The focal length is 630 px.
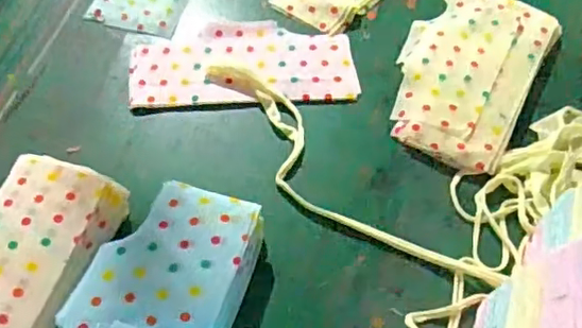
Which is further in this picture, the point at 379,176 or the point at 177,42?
the point at 177,42

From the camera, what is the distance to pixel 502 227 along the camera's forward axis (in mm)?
708

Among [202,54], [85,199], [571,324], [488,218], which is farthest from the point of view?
[202,54]

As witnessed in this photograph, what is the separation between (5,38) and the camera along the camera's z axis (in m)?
0.87

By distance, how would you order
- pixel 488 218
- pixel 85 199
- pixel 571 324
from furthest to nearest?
pixel 488 218 > pixel 85 199 > pixel 571 324

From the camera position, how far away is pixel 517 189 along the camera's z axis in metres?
0.72

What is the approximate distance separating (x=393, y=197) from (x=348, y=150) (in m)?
0.09

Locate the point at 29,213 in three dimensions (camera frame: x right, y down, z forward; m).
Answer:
(-0.266, 0.051, 0.627)

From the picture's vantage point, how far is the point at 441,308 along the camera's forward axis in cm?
64.9

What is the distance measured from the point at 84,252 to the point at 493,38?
1.922 feet

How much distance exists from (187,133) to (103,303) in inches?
10.38

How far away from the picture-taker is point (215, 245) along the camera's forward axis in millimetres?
631

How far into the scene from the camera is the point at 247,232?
0.64 meters

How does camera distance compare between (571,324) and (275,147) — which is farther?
(275,147)

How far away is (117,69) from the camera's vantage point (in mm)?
838

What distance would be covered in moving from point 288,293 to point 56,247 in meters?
0.24

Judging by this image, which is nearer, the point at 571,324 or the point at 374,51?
the point at 571,324

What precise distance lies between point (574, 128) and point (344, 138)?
0.28 meters

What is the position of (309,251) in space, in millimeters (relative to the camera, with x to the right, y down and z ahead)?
(20, 95, 685)

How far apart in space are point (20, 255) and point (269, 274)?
0.25 m

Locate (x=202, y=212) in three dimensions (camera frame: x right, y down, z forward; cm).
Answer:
(-9.3, 5.1, 65.2)

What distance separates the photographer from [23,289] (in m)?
0.59

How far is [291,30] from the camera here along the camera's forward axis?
0.88 meters
